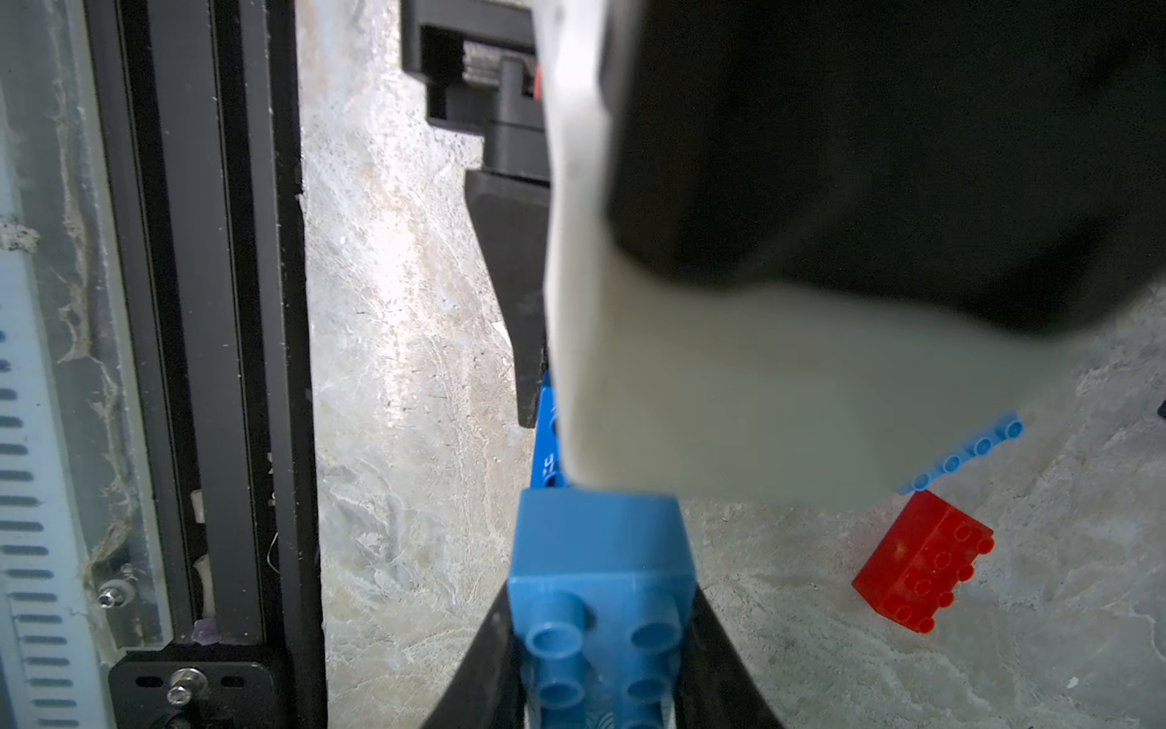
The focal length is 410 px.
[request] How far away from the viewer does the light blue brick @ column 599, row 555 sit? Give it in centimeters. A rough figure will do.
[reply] Close to 8 cm.
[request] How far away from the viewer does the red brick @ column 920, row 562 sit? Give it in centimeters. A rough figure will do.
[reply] Close to 21 cm.
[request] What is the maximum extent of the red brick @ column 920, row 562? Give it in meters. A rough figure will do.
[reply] around 0.06 m
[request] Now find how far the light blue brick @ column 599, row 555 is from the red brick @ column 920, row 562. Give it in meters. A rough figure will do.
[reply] Close to 0.22 m.
